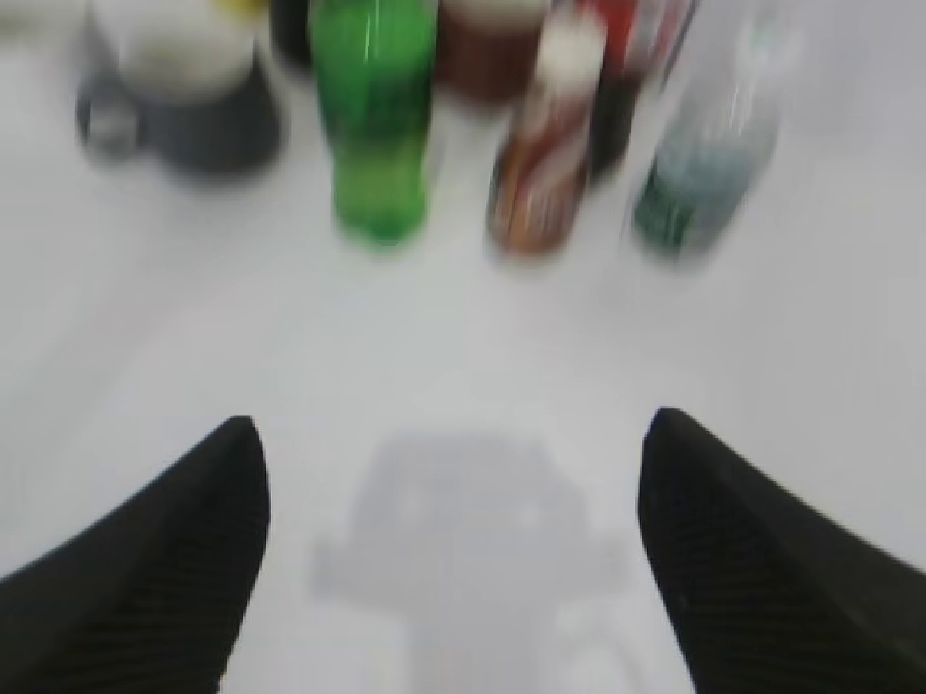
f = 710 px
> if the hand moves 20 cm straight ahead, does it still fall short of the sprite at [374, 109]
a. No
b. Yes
b
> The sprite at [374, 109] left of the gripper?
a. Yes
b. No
a
